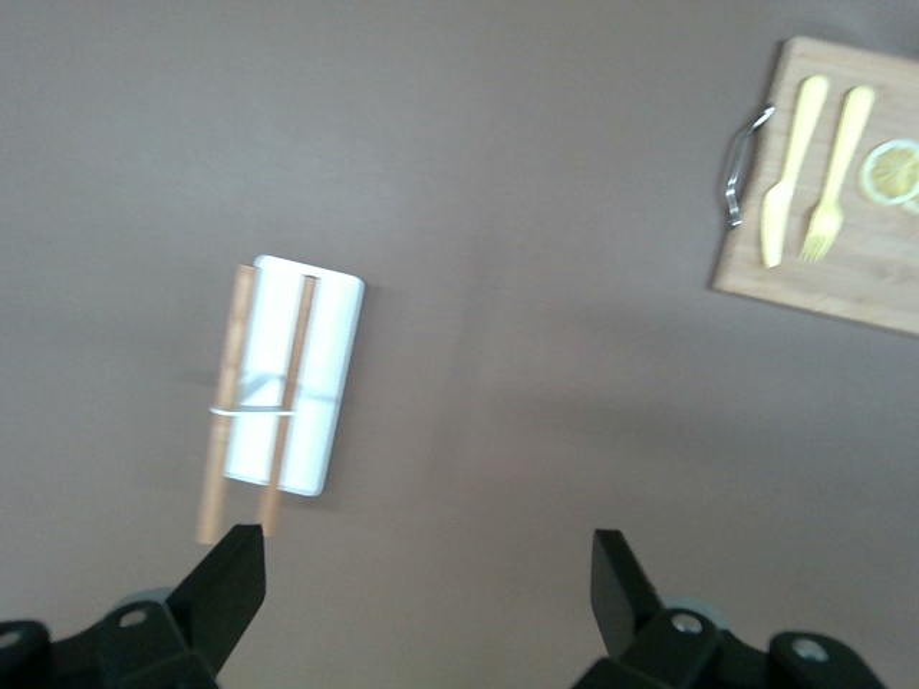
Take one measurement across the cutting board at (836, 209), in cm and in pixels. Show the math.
True size ≈ 23.9 cm
Opposite edges: (814, 312), (872, 51)
Apparent size = √((872 - 814)² + (312 - 51)²) = 267 px
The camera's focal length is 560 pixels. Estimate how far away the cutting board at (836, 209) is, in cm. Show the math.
Distance from the camera = focal length × true size / apparent size = 560 × 23.9 / 267 = 50.1 cm
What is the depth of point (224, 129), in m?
0.532
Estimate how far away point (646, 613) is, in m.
0.114
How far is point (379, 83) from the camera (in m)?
0.524
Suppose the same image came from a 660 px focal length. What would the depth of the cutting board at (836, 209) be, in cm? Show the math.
Distance from the camera = focal length × true size / apparent size = 660 × 23.9 / 267 = 59.1 cm
